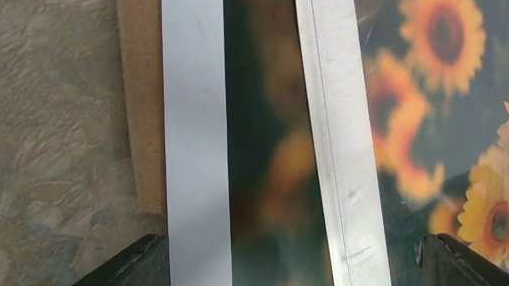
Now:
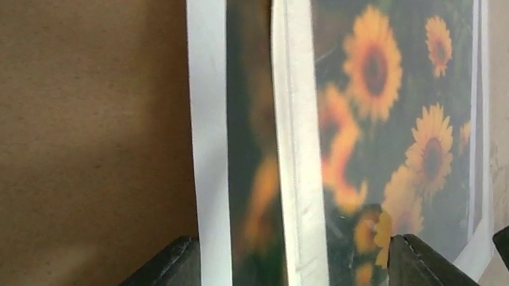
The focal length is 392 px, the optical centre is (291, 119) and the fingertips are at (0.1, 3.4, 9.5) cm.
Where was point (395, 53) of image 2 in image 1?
[474, 13]
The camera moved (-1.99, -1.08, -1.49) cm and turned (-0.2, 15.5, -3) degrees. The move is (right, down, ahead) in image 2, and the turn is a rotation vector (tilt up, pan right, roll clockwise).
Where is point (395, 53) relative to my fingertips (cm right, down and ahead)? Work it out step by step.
Same point in image 1: (474, 13)
Lens distortion: small
With the camera's turn undone = (474, 13) rotated by (0.2, -15.5, 3) degrees = (362, 27)
Disparity in x = 362 − 395 = -33 px
Pixels from centre = 362 − 291 = 71 px
Depth = (focal length × move right − pixels from centre × move ahead) ÷ disparity = (392 × (-1.99) − 71 × (-1.49)) ÷ (-33) = (-780.08 − (-105.79)) ÷ (-33) = -674.29 ÷ (-33) = 20.4 cm
Right of the camera = (x − centre x) × depth ÷ focal length = (395 − 291) × 20.4 ÷ 392 = 5.4 cm
Down from the camera = (y − centre y) × depth ÷ focal length = (53 − 119) × 20.4 ÷ 392 = -3.4 cm
From the fingertips = (right, down, depth) − fingertips = (5.4, -3.4, 20.4) − (0.1, 3.4, 9.5) = (5.3, -6.8, 10.9) cm
Would closing now pinch that exact spot? no
